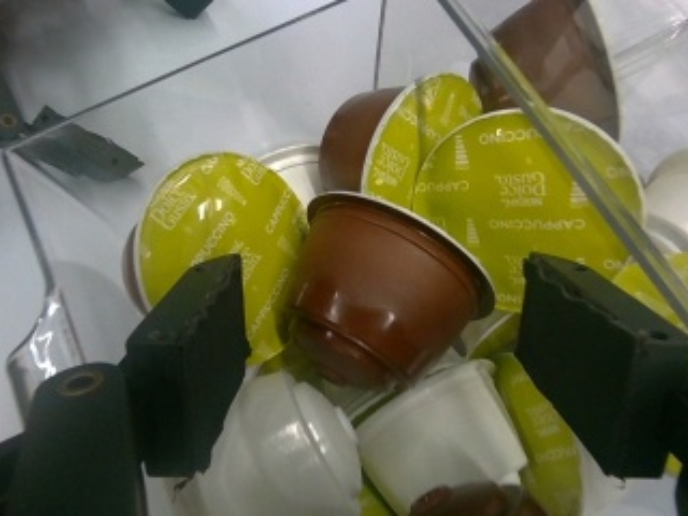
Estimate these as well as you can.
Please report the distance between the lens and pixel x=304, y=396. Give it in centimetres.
10.1 centimetres
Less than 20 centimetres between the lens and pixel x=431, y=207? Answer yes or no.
yes
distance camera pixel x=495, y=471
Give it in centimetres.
11.4 centimetres
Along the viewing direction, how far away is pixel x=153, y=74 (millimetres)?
228 millimetres
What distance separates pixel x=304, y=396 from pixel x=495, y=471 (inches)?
2.1 inches
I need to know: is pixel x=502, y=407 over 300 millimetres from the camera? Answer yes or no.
no
